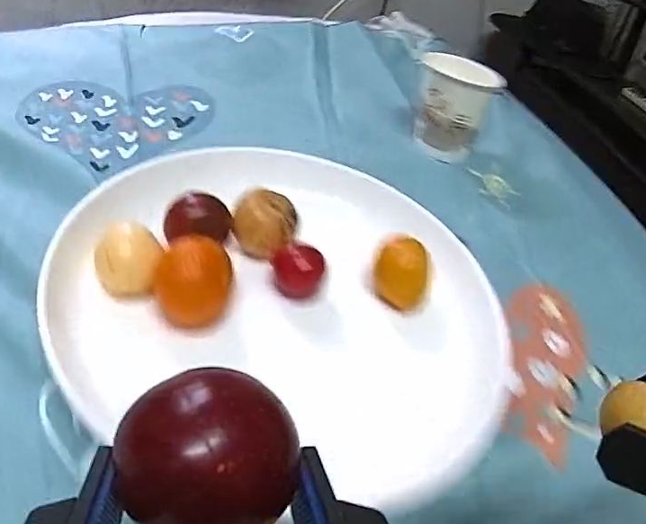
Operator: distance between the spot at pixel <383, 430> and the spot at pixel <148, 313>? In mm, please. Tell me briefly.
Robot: I'd say 140 mm.
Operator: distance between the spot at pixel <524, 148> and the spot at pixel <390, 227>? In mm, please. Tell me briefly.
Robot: I'd say 239 mm.
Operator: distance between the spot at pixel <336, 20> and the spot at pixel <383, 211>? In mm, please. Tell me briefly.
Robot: I'd say 943 mm.
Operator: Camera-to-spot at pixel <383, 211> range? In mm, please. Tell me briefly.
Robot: Roughly 375 mm.
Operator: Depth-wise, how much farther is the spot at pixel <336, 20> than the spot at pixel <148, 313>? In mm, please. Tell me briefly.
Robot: About 881 mm further away.
